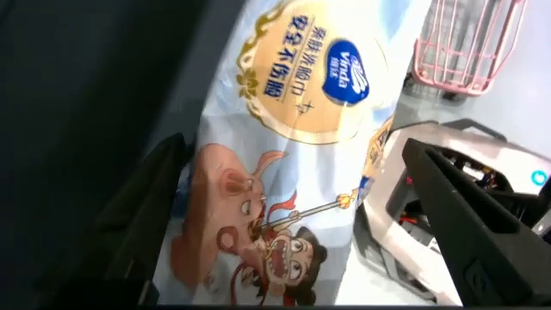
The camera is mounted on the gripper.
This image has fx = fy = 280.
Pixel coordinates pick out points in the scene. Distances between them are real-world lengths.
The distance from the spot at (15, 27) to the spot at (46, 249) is 7.0in.
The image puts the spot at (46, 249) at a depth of 8.2in.
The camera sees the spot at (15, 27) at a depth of 8.8in.
